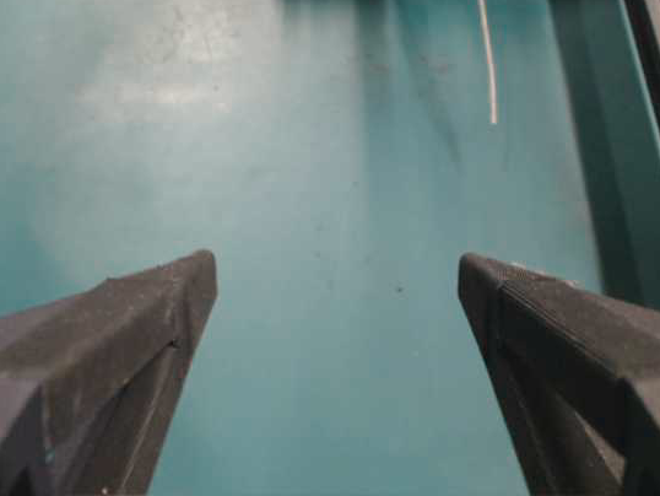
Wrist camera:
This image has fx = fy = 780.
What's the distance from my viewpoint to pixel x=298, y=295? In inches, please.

~11.6 in

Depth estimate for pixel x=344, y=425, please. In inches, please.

~10.5 in

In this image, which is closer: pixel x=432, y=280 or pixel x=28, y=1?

pixel x=432, y=280

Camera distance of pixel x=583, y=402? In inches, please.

~4.2 in

